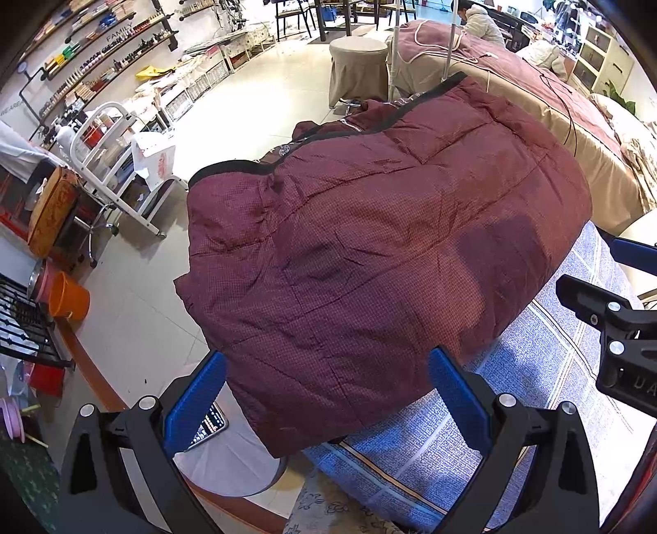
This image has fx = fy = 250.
<question>Is point 534,342 nearer the camera than point 286,98 is? Write 1 for yes and 0 for no.</question>
<answer>1</answer>
<question>Estimate, in the real 3D scene, the distance from point 286,98 to point 534,342. Use cm.</question>
<answer>200.1 cm</answer>
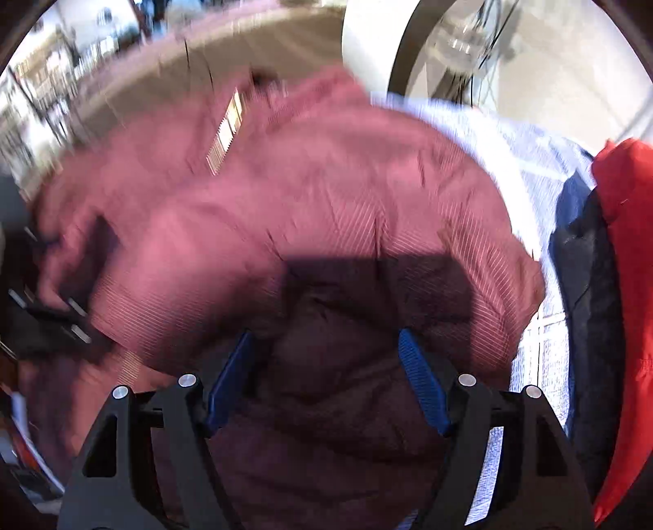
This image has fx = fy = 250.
<question>Is point 419,343 nearer the camera than point 509,403 is? Write 1 for yes and 0 for no.</question>
<answer>0</answer>
<question>Estimate, in the real 3D scene, the distance from point 360,75 to point 509,403. Use cm.</question>
<answer>79.4 cm</answer>
